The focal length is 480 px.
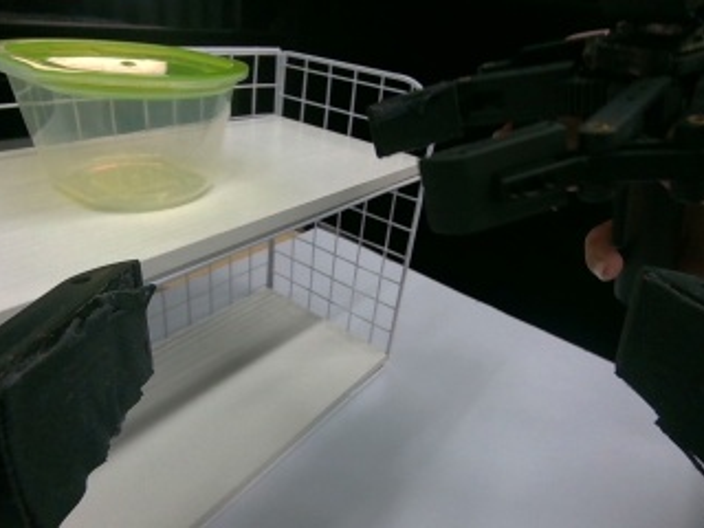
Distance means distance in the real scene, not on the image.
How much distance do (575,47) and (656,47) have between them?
4.4 centimetres

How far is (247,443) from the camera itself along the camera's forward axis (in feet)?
1.109

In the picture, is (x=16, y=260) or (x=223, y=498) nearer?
(x=16, y=260)

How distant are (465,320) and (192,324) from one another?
0.951 feet

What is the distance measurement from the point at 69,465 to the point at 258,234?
173 mm

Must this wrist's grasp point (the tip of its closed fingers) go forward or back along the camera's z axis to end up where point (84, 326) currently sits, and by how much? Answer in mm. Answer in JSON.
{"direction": "back", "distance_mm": 48}

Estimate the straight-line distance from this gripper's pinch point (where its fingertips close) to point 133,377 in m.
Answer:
0.057

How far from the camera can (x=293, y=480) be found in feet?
1.094

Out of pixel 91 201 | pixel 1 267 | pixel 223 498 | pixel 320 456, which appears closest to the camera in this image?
pixel 1 267

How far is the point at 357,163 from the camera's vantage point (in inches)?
12.91

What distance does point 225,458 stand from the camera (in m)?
0.325

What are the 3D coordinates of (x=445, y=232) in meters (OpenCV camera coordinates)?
(0.027, -0.009, 0.140)

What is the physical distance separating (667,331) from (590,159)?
0.217 feet

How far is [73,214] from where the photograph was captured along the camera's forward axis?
0.208 metres

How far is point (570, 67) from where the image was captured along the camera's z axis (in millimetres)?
190

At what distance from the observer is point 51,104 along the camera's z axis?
18.3cm

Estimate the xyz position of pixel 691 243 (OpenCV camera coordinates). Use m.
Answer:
(0.150, -0.009, 0.213)

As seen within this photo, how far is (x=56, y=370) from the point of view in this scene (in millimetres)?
59

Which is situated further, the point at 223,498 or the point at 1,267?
the point at 223,498

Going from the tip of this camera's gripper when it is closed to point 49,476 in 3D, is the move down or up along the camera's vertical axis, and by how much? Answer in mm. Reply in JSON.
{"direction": "down", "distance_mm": 19}

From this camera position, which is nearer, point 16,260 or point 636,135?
point 636,135

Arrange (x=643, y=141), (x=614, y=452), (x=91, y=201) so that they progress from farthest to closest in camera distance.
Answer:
(x=614, y=452)
(x=91, y=201)
(x=643, y=141)

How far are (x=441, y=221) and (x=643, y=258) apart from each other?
128mm

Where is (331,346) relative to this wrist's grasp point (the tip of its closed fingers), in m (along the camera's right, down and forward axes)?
(-0.026, 0.069, 0.330)

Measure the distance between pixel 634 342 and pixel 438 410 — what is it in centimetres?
34.5

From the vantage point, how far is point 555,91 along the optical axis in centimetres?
19.4

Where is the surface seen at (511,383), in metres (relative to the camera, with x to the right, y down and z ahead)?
(0.150, 0.113, 0.454)
